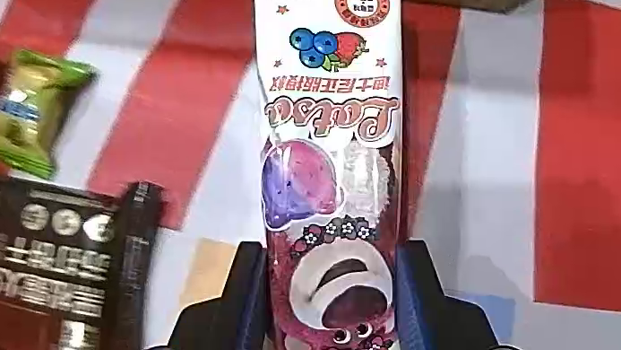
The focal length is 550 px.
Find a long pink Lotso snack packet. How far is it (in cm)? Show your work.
Location: (324, 11)
Edge pixels: (262, 201), (400, 201)
Apparent size = 400 - 262 = 138 px
Actual size ~ 3.1 cm
Distance = focal length * actual size / apparent size = 550 * 3.1 / 138 = 12.4 cm
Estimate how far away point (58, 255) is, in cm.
14.1
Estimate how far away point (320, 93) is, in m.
0.13
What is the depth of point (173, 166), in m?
0.17
